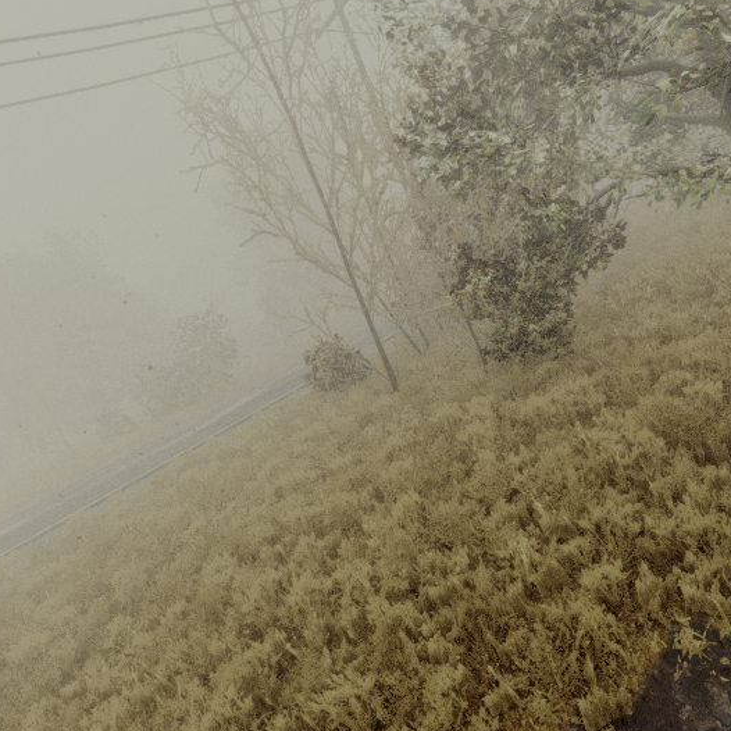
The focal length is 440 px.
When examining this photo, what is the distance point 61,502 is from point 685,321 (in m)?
21.0

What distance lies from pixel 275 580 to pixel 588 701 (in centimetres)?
412

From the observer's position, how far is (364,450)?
9.46 metres

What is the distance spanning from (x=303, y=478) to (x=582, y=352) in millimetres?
6353

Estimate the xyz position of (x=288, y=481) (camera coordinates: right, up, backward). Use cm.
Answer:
(-156, -236, -944)

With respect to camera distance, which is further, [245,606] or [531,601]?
[245,606]

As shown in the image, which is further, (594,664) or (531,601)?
(531,601)

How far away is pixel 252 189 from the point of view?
13.9m

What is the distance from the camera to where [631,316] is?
10.2 meters

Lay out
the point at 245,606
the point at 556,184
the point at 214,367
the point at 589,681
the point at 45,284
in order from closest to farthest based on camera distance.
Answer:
1. the point at 589,681
2. the point at 245,606
3. the point at 556,184
4. the point at 214,367
5. the point at 45,284

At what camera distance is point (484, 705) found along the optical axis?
4002mm

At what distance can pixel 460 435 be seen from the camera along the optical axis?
25.1ft

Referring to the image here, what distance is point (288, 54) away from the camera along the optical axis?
10.3m

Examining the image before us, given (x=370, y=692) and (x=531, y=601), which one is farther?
(x=531, y=601)

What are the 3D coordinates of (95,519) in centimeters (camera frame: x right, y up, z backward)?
(-727, -410, -1273)

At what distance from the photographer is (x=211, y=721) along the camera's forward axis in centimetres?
449

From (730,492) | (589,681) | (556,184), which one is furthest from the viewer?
(556,184)

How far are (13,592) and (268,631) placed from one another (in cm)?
947

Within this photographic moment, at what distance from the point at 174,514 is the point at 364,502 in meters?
5.29

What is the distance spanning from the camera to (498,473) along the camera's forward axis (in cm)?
621

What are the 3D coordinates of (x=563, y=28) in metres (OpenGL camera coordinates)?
(2.97, 5.05, -6.18)

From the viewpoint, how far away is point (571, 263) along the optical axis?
820 centimetres
